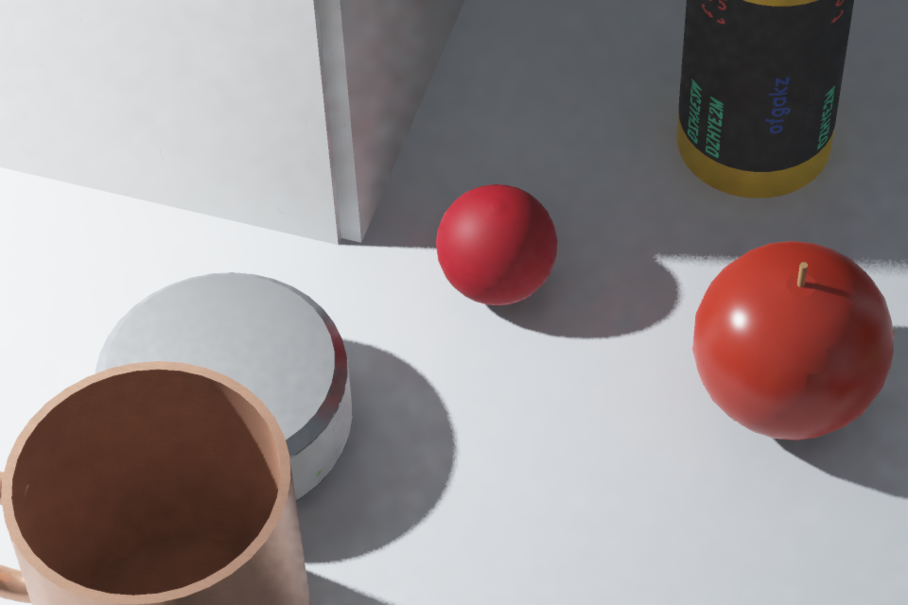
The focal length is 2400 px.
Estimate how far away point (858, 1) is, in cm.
94.5
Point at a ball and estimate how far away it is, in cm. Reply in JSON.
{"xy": [497, 244], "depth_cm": 82.6}
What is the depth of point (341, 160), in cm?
84.3
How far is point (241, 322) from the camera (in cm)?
81.3
